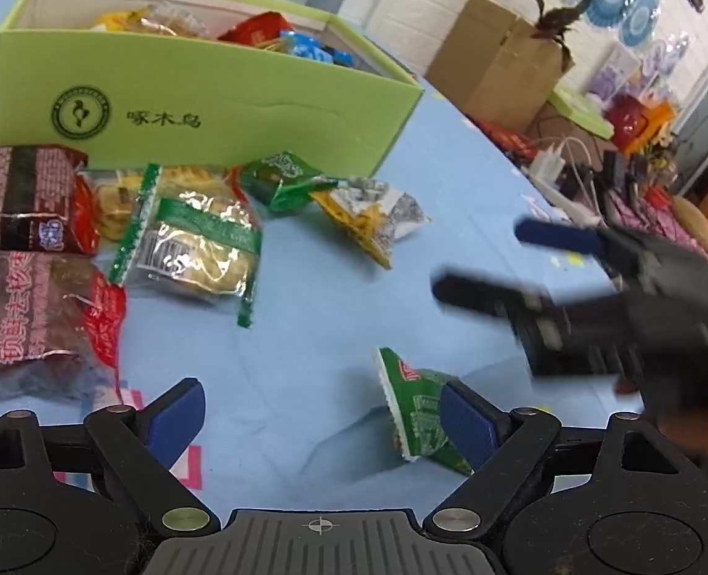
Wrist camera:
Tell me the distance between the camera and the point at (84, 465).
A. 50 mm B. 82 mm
B.
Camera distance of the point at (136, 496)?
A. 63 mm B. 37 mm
A.
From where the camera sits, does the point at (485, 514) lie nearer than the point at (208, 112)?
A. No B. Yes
B.
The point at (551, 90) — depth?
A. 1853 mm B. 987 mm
B.
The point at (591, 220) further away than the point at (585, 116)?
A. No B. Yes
A.
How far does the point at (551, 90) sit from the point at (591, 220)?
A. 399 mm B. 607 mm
A.
